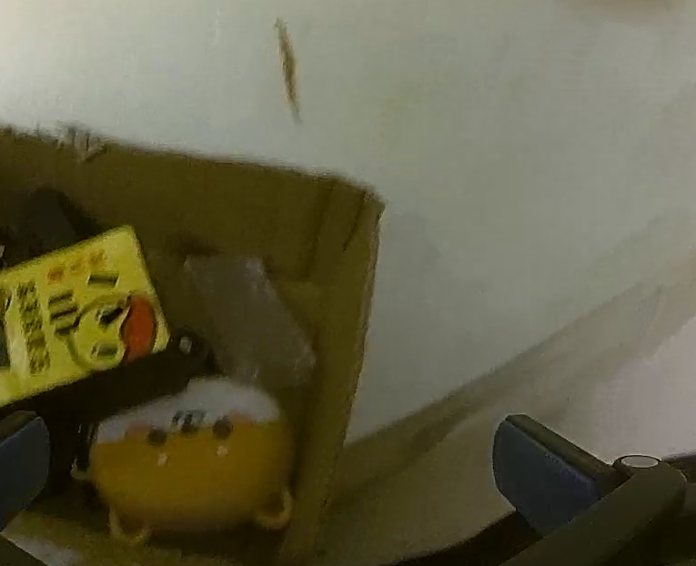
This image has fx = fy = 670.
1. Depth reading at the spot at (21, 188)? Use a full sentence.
The camera is separated from the spot at (21, 188) by 253 mm.
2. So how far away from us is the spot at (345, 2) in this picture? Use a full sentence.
The spot at (345, 2) appears at a camera distance of 402 mm.
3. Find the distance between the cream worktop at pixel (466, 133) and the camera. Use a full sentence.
The photo places the cream worktop at pixel (466, 133) at a depth of 362 mm.
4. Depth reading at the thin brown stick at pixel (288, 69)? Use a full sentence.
The distance from the camera to the thin brown stick at pixel (288, 69) comes out to 365 mm.
